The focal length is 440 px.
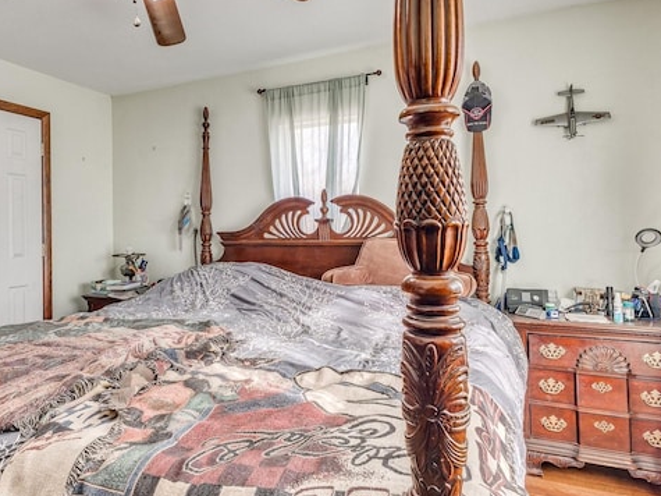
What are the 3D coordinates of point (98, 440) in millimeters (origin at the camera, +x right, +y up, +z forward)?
(-522, -431, 974)

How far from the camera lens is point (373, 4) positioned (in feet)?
8.16

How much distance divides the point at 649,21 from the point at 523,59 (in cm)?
63

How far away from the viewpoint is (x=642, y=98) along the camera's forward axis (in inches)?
100

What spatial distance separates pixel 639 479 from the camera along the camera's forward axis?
2289mm

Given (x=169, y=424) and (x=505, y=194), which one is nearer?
(x=169, y=424)

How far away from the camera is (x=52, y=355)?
1543 mm

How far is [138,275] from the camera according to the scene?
3.58 metres

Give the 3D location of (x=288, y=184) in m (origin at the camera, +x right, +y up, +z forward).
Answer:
(-0.31, 0.47, 3.25)

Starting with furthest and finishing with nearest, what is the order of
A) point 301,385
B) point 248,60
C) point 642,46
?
point 248,60 > point 642,46 > point 301,385

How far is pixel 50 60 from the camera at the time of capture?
3.08m

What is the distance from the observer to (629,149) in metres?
2.57

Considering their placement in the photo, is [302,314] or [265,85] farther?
[265,85]

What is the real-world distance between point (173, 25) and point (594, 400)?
2.70 m

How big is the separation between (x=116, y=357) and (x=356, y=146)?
2.09 meters

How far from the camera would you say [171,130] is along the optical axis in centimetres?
371

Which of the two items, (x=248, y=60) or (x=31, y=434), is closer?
(x=31, y=434)

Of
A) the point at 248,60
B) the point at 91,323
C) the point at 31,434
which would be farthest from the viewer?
the point at 248,60

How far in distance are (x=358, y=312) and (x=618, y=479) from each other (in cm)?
151

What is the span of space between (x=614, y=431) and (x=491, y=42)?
2.26 meters

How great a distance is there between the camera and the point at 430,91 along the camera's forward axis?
0.62 m

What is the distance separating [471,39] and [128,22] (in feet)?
6.99

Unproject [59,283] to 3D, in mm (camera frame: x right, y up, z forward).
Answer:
(-2207, -287, 3477)
